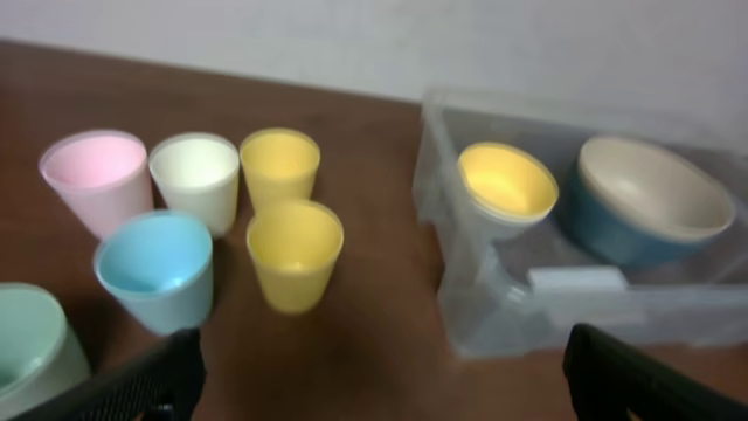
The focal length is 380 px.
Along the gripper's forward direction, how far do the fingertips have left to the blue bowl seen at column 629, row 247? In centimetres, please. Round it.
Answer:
28 centimetres
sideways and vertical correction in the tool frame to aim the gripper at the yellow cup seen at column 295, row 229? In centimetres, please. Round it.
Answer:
7 centimetres left, 9 centimetres down
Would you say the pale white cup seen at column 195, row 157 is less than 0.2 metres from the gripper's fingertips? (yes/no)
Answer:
no
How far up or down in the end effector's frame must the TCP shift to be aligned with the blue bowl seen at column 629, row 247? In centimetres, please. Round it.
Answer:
14 centimetres down
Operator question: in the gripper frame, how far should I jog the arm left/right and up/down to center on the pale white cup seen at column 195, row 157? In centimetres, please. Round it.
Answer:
18 centimetres left, 5 centimetres down
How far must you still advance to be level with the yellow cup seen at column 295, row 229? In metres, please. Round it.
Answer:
0.23 metres
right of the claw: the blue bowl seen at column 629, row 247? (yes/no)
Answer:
yes
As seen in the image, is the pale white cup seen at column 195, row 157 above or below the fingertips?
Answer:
above
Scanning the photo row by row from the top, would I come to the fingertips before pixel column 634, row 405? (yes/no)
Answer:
yes
